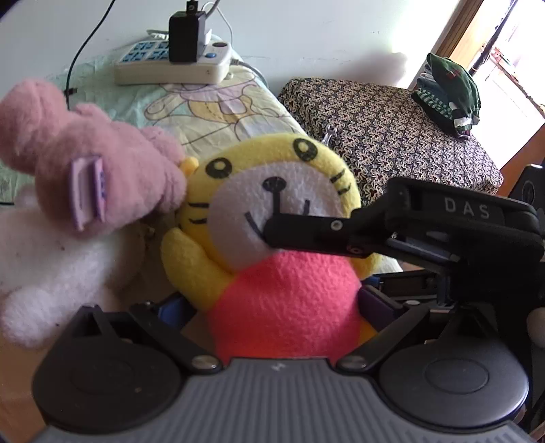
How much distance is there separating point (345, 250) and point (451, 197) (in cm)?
5.0

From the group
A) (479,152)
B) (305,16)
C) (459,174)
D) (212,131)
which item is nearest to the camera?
(212,131)

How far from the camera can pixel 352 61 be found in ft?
2.096

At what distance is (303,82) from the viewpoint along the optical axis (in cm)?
56.9

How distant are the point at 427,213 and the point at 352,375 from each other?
0.053 metres

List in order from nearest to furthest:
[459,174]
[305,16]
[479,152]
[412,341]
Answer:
[412,341] < [305,16] < [459,174] < [479,152]

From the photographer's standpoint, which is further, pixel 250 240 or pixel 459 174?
pixel 459 174

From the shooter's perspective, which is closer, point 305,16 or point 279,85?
point 305,16

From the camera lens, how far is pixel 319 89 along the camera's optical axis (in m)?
0.569

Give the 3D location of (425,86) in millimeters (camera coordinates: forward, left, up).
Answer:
(664, -492, 477)

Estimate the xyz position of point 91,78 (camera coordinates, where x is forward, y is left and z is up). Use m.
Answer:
(0.255, 0.290, 0.226)

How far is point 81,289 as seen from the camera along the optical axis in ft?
0.297

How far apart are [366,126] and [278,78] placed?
262mm

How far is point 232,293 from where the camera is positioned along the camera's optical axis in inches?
4.41

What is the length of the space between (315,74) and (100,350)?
76.0cm

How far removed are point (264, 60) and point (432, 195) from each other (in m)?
0.594

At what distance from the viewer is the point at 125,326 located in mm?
78

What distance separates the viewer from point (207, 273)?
11.3 cm

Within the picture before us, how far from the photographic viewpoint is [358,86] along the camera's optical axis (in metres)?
0.636

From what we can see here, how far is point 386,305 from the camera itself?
10.1cm

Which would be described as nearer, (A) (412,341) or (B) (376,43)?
(A) (412,341)

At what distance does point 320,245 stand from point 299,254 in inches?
0.48

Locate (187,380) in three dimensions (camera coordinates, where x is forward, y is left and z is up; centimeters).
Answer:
(5.2, 2.3, -3.8)
